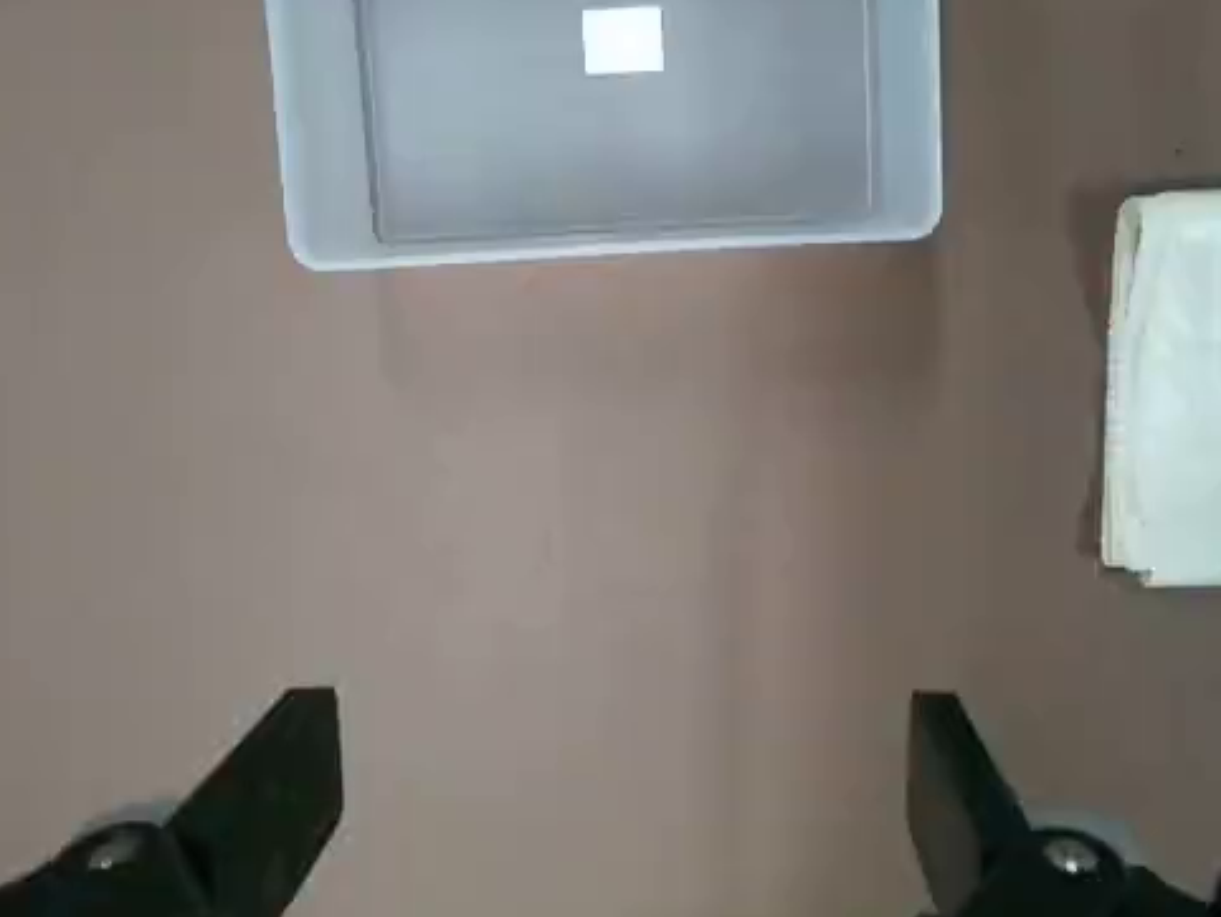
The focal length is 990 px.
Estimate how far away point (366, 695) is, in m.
0.620
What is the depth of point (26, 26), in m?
0.566
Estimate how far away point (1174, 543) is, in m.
0.592
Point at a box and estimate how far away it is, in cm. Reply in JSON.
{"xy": [594, 44], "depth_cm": 57.0}
